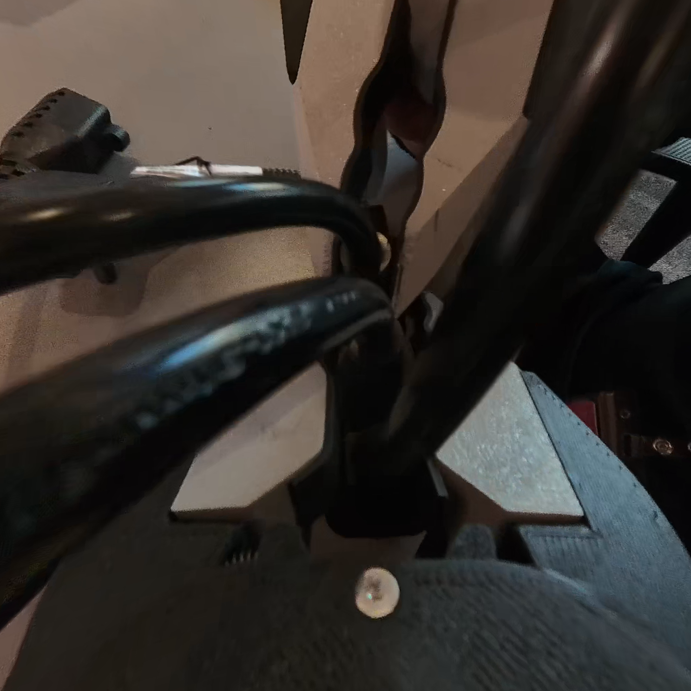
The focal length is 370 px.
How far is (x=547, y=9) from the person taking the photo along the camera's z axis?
0.289ft

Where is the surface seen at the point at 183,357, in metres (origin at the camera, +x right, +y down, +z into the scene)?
(-0.017, 0.001, 0.043)

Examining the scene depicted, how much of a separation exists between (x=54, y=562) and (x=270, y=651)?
1.01 inches

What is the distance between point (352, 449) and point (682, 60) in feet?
0.333

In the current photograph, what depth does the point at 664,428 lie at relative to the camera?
0.223 meters

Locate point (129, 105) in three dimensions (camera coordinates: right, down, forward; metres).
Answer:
(-0.118, -0.134, 0.216)

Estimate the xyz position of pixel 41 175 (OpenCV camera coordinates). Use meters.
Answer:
(-0.120, -0.068, 0.160)

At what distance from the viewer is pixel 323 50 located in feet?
0.343

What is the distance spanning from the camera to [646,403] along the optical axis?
0.785 ft

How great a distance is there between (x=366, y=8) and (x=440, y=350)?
0.104 metres

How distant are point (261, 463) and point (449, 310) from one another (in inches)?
1.81

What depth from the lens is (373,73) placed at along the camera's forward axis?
0.331ft

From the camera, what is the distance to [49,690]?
0.162 ft

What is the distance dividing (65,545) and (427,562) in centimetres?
4.3

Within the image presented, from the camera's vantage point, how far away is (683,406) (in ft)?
0.714

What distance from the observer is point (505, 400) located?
0.083m

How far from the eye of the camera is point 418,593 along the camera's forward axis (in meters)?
0.050

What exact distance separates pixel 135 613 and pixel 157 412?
3.4cm
